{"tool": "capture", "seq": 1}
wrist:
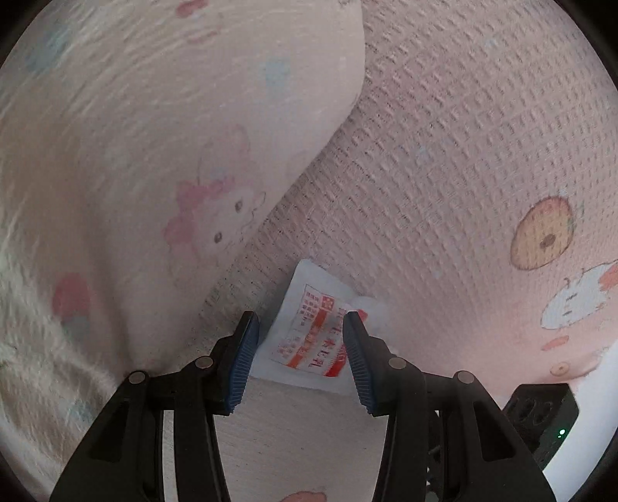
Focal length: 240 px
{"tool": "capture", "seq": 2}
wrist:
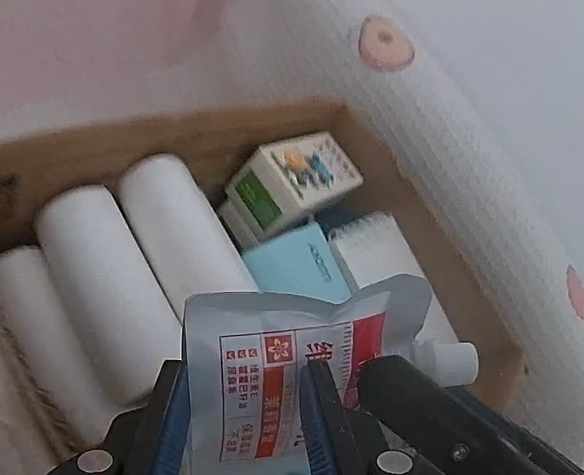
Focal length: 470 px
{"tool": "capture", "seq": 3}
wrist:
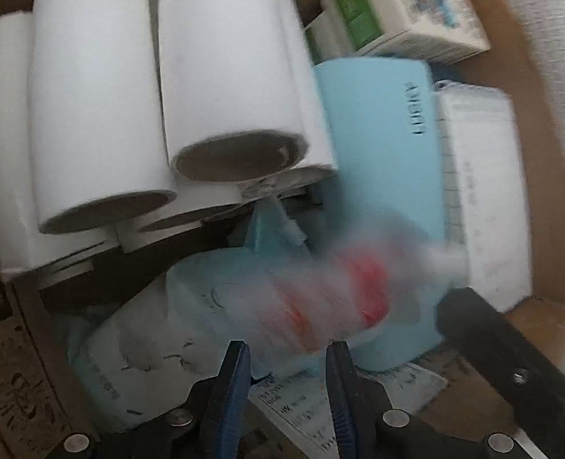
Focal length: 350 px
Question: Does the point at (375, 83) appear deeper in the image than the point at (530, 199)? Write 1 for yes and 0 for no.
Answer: 0

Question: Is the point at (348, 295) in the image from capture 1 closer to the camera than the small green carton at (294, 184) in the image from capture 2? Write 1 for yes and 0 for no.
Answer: 1

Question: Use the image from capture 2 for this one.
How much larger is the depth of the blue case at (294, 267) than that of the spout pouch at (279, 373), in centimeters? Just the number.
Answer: 16.9

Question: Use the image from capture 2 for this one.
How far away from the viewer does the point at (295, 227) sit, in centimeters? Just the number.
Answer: 31.5

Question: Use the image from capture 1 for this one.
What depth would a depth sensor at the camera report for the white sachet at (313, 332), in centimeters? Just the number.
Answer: 11.7

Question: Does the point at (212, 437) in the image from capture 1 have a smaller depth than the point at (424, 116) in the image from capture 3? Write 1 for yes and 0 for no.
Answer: 1

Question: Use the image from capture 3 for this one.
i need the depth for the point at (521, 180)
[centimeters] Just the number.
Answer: 20.3

